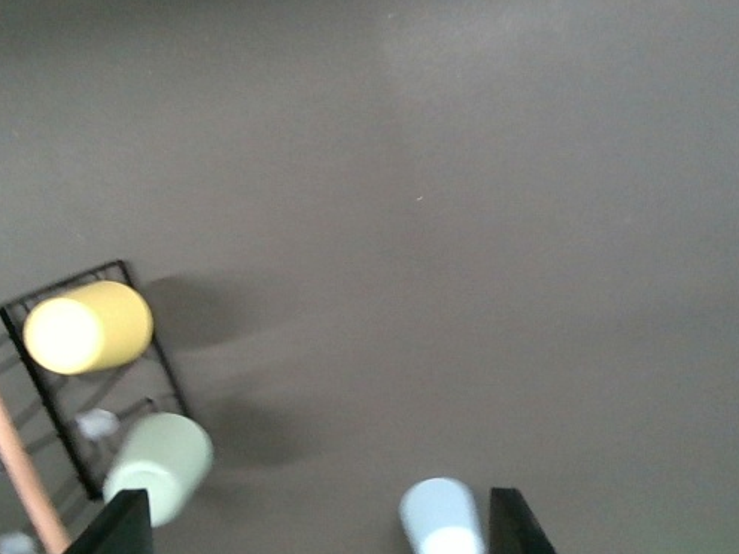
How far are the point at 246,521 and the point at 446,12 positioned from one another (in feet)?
1.828

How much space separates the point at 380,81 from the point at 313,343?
0.866 feet

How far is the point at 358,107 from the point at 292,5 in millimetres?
109

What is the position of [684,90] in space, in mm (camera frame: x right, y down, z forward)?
(308, -183, 583)

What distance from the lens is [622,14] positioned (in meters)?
0.566

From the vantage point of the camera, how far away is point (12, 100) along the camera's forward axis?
528mm

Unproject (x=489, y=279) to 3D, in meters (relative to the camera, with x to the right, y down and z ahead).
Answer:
(0.122, 0.003, 0.594)

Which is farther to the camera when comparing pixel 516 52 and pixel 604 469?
pixel 604 469

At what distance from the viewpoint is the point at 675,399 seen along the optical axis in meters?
0.634

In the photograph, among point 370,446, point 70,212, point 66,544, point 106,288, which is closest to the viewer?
point 66,544

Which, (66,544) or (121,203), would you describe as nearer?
(66,544)

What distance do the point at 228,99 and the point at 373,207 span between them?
17.1 cm

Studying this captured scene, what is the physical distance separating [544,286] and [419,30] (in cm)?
27.9

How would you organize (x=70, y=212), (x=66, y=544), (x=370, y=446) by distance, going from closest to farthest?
(x=66, y=544)
(x=70, y=212)
(x=370, y=446)

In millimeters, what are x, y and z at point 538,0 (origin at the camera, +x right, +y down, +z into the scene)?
(158, -259, 557)

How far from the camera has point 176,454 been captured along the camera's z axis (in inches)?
18.22

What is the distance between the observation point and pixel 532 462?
0.631 meters

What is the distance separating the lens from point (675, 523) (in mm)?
659

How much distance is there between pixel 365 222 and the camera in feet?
1.883

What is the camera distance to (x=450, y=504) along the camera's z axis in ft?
1.905

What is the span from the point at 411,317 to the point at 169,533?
1.165 ft

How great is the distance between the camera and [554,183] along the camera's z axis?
23.04 inches

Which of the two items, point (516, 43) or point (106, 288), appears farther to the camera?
point (516, 43)
